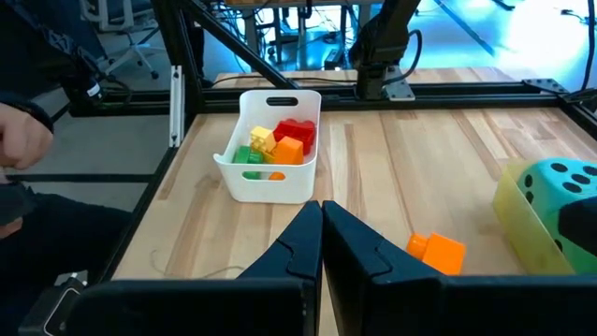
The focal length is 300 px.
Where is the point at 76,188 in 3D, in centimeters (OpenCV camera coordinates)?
(-125.5, 11.6, 169.1)

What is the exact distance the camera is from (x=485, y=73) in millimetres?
691

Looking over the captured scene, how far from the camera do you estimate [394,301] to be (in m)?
0.052

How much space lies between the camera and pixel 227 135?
0.571 metres

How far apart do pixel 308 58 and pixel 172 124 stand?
2.230 meters

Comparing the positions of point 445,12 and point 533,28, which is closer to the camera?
point 533,28

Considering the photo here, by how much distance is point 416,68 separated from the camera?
73.0cm

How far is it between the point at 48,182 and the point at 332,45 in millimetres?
2315

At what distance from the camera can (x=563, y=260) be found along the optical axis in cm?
30.2

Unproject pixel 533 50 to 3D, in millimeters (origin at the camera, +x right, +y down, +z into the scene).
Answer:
(2142, -1072, 2750)

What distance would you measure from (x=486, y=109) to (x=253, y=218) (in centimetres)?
49.9

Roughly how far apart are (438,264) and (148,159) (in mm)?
1873

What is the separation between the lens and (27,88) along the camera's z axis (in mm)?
2472

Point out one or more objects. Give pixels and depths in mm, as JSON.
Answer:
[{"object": "teal die", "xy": [568, 184], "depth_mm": 336}]

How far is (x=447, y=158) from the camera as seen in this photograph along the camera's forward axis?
49.7 centimetres

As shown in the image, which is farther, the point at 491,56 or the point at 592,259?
the point at 491,56

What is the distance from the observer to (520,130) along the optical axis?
1.777 ft

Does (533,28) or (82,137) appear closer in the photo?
(82,137)
